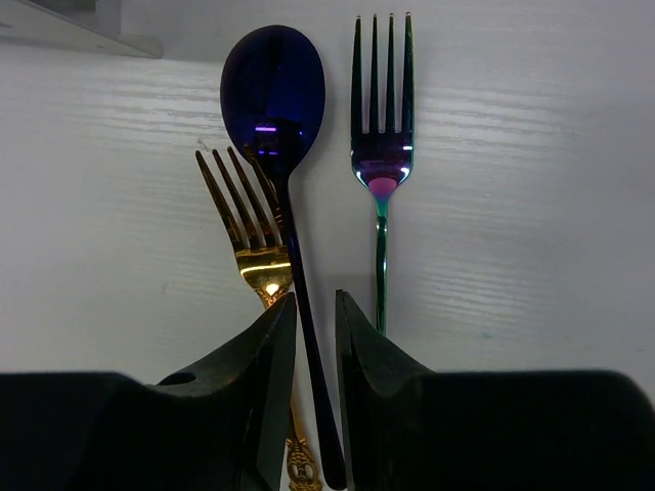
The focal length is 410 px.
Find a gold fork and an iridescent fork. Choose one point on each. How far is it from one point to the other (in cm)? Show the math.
Gold fork: pixel (262, 261), depth ≈ 16.8 cm
Iridescent fork: pixel (383, 152), depth ≈ 15.2 cm
Offset in the image plane ≈ 6.3 cm
Depth offset = 16.8 - 15.2 = 1.6 cm
Straight-line distance = sqrt(offset in the image plane^2 + depth offset^2) = sqrt(6.3^2 + 1.6^2) = 6.5 cm
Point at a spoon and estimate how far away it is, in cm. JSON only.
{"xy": [273, 81], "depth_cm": 14.2}
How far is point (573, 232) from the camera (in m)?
0.16
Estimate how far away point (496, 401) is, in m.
0.03
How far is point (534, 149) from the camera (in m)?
0.15
